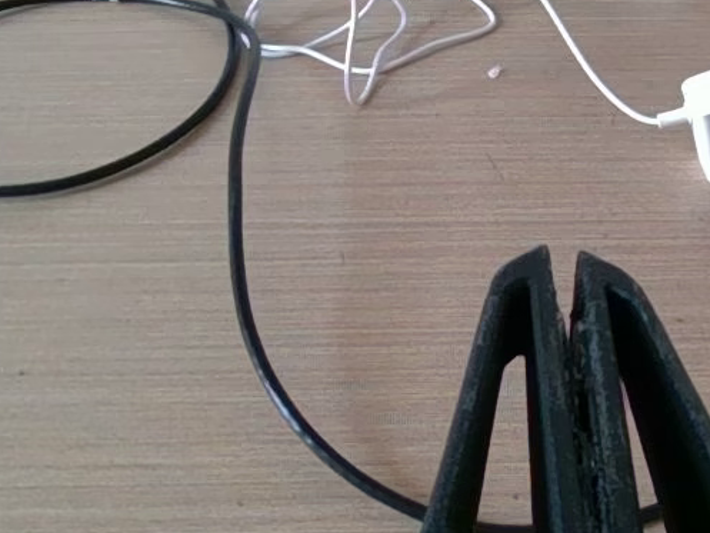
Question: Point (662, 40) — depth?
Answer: 48.1 centimetres.

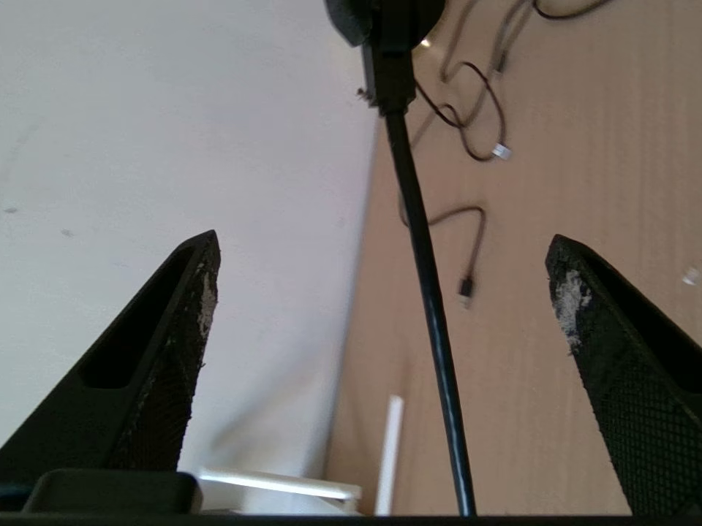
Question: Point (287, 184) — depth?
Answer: 57.5 centimetres.

